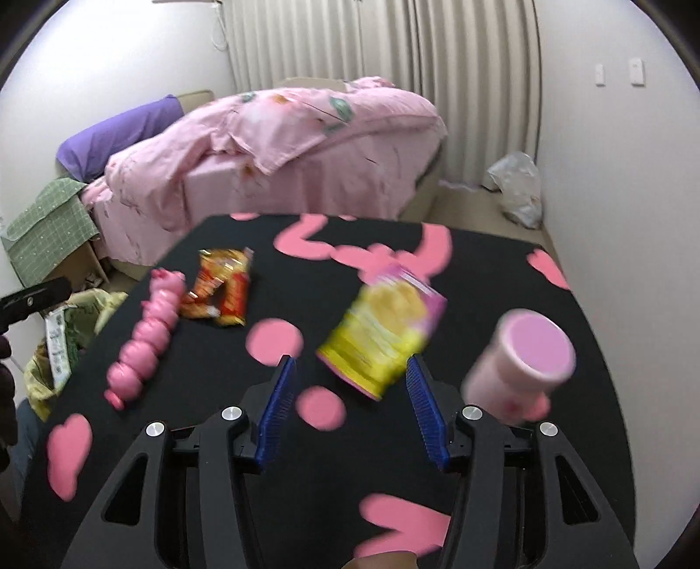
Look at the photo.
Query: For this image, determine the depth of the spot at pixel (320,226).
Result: 13.4 in.
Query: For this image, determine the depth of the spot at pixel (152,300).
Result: 8.2 in.
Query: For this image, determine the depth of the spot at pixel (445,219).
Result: 56.3 in.
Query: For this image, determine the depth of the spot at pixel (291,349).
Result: 7.8 in.
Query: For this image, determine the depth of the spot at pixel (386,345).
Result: 7.2 in.
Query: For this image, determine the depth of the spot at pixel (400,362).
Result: 7.2 in.
